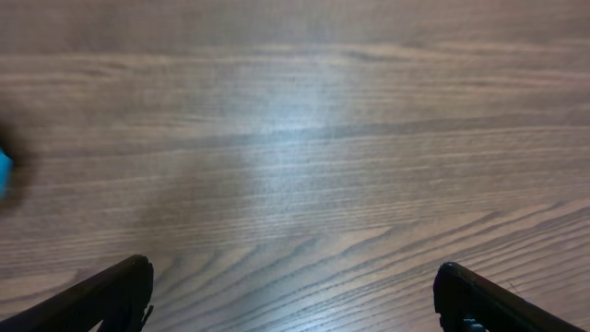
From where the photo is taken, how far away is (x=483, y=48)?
11.26 inches

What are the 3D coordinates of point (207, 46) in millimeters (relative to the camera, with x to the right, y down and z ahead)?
(-72, -97, 241)

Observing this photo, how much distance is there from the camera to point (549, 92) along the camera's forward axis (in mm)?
298

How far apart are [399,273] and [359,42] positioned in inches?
8.17

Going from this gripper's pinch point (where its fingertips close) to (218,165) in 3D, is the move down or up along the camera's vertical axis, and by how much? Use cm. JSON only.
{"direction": "up", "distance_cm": 3.5}

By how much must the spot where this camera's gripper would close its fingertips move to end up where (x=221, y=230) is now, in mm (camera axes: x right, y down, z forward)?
(-59, 17, 144)

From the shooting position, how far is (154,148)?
0.232 m

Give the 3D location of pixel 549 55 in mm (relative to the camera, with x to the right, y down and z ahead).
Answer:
(255, -112, 299)

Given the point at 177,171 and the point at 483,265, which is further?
the point at 483,265

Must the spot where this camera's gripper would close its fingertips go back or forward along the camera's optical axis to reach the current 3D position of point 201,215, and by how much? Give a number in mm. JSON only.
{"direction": "forward", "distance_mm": 141}

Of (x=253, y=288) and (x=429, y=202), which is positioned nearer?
(x=253, y=288)

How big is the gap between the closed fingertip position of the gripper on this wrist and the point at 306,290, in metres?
0.170

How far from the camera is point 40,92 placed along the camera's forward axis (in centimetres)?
21.9

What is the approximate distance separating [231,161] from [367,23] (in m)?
0.171

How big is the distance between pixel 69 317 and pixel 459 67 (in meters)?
0.323

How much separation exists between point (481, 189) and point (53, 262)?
0.363 meters

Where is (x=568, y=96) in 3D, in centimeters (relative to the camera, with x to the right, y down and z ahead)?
(27.6, -7.1, 30.1)

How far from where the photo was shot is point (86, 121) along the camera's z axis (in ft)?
0.734

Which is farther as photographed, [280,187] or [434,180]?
[434,180]

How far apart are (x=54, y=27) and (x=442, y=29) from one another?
1.062 feet

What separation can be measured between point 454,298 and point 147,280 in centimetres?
9.3

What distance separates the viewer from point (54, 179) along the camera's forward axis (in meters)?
0.219

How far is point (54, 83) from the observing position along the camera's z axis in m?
0.221

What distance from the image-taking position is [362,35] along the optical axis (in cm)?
26.5

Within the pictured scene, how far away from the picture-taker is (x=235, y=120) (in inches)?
9.58
